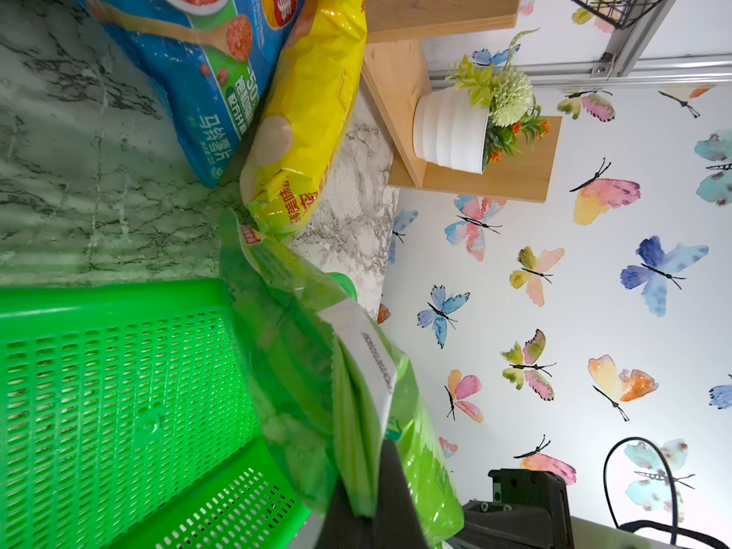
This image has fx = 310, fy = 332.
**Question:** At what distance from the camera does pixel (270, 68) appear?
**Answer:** 23.9 cm

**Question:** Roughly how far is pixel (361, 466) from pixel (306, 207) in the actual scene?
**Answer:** 21.0 cm

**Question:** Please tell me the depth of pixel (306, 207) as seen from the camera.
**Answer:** 25.2 cm

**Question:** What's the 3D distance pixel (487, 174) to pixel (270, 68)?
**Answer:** 46.4 cm

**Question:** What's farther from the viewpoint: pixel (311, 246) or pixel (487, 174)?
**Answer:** pixel (487, 174)

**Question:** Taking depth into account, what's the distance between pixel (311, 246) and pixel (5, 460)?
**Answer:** 32.0 cm

